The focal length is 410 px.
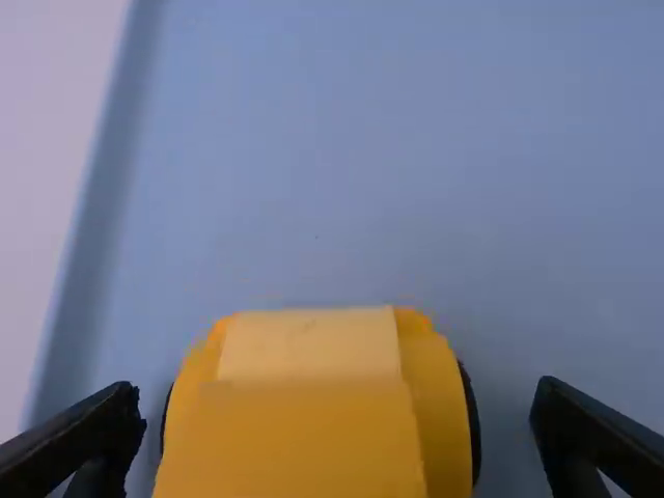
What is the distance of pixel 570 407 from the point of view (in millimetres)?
79

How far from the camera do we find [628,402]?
0.100m

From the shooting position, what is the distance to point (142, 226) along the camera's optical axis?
129mm

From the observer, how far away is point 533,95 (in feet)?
0.447

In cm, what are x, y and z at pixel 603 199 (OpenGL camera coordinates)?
(8.1, 1.6, -12.0)

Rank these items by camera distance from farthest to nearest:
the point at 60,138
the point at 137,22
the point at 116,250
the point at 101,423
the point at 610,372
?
the point at 137,22 → the point at 60,138 → the point at 116,250 → the point at 610,372 → the point at 101,423

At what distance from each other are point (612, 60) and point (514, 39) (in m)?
0.034

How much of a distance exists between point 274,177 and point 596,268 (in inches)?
3.89

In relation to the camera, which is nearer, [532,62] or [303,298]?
[303,298]

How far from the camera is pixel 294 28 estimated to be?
0.157 meters

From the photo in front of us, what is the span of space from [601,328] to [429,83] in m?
0.094

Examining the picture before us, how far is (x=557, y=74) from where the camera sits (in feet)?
0.456

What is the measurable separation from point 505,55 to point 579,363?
0.107 meters

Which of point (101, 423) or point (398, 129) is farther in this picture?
point (398, 129)

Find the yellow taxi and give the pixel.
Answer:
(296, 437)

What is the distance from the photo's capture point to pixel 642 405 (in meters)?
0.099

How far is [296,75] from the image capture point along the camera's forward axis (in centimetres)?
14.8

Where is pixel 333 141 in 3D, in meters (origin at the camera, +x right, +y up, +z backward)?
(0.000, 0.037, -0.136)
